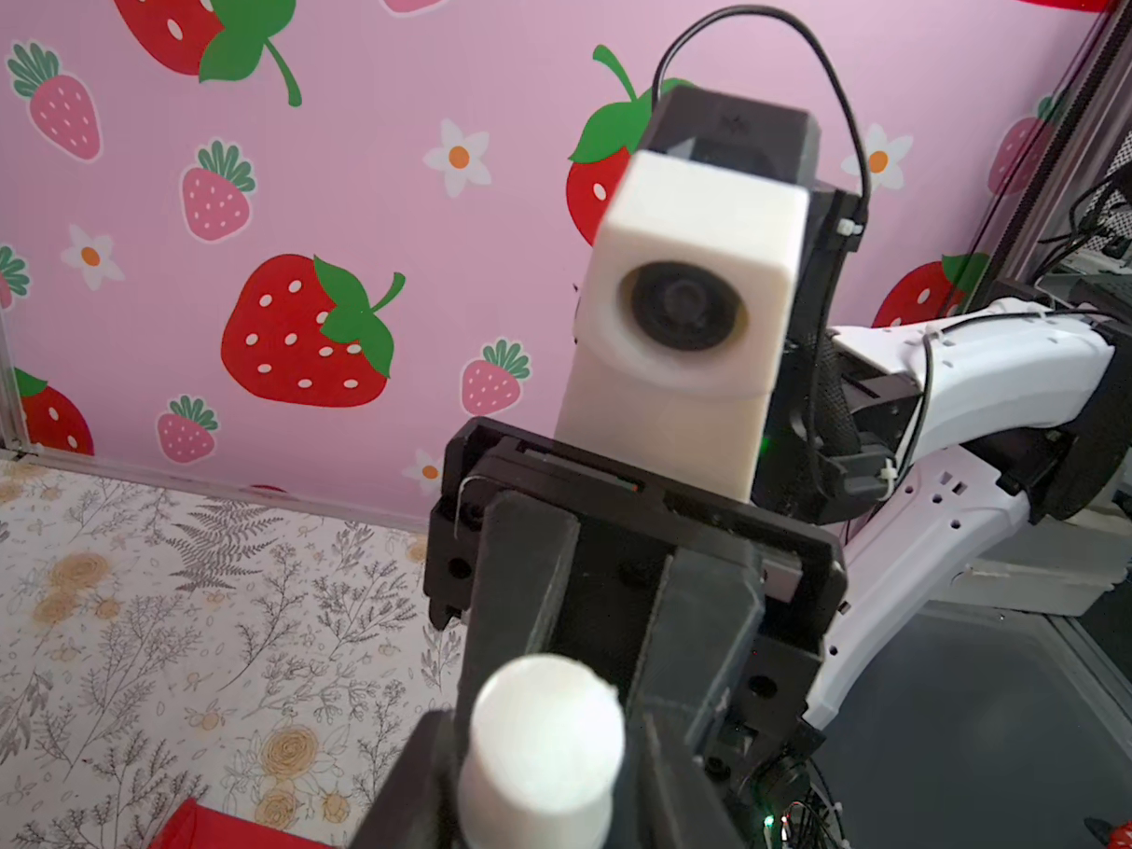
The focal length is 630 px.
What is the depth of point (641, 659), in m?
0.125
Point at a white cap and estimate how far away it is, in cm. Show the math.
Position in the image: (520, 813)
Edge pixels: (466, 757), (613, 786)
Span in the image = sqrt((613 - 466)**2 + (786 - 757)**2) = 150 px
Real span ~ 1.6 cm
Distance from the camera = focal length * real span / span in the image = 630 * 1.6 / 150 = 6.7 cm
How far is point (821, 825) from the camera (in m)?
0.481
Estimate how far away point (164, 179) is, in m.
0.574
